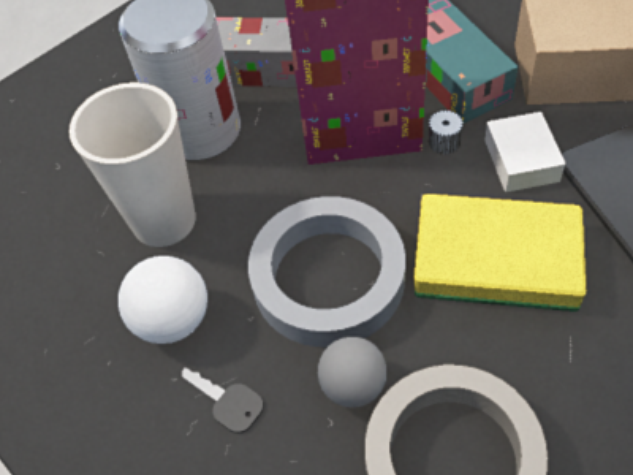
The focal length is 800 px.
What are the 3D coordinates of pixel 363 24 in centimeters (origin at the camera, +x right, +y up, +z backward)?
(3.0, 13.7, -50.5)

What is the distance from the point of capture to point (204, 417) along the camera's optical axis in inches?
20.13

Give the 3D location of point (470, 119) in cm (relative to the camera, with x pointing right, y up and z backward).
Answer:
(12.3, 9.4, -62.8)

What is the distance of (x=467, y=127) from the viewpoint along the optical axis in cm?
62.7

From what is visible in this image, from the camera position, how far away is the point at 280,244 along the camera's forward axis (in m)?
0.560

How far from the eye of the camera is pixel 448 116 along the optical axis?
60.4cm

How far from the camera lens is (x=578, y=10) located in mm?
608

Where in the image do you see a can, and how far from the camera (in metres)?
(184, 65), 0.543 metres

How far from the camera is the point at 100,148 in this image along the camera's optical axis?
543 millimetres

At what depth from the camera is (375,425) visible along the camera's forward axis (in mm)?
474

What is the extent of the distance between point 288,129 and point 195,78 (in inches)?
4.25

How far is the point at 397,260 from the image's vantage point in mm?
535

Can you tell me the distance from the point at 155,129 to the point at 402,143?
0.185 meters

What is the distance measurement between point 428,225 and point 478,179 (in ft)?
0.250

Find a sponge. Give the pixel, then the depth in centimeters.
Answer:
(500, 252), 53.1 centimeters

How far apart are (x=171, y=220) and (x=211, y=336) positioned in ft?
0.284
